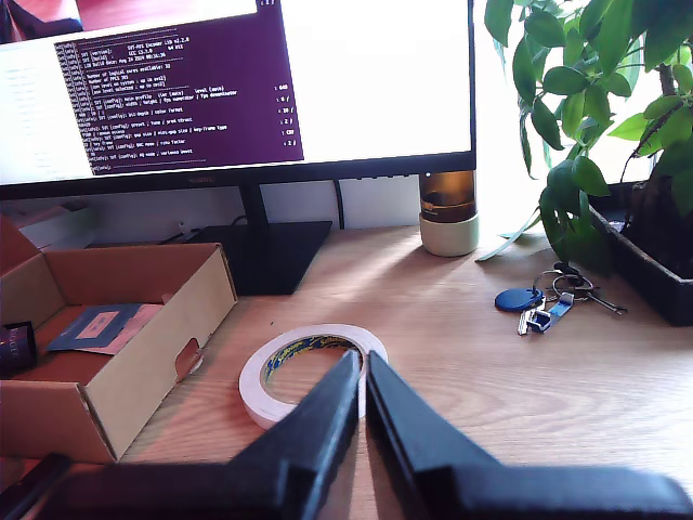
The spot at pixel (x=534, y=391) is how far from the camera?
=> 34.6 centimeters.
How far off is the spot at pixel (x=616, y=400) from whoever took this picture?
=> 33.0 centimeters.
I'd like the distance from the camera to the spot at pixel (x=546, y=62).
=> 47.9 centimeters.
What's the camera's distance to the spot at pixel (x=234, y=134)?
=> 48.2 centimeters.
